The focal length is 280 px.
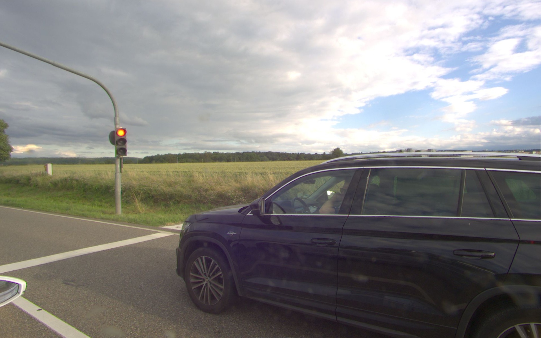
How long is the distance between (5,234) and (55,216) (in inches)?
133

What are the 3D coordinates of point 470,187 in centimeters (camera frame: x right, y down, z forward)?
(143, 9, 198)

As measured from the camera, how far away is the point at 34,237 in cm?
698

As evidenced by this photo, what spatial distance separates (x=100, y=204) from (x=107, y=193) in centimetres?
219

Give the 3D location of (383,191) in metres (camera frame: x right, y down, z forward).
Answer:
(0.93, 0.13, 2.28)

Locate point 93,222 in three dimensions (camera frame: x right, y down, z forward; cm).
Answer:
(-581, 153, 907)

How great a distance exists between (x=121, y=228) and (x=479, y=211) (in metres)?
8.63

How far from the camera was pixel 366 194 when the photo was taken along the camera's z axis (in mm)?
2282

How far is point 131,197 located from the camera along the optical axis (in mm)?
15939

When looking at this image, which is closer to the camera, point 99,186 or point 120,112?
point 120,112

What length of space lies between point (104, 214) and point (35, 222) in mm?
2003

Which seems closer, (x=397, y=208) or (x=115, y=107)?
(x=397, y=208)

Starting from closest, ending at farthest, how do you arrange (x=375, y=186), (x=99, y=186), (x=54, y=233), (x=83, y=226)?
(x=375, y=186), (x=54, y=233), (x=83, y=226), (x=99, y=186)

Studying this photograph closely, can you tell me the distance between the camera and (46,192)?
72.9 ft

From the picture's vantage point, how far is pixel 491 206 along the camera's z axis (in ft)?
5.98

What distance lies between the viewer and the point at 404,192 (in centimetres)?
229

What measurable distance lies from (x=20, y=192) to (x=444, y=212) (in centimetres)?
3257

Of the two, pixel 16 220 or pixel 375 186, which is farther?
pixel 16 220

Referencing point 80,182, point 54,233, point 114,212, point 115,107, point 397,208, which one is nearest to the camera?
point 397,208

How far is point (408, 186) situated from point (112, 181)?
19525 millimetres

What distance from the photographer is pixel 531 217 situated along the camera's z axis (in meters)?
1.69

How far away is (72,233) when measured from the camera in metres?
7.40

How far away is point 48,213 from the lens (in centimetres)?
1137
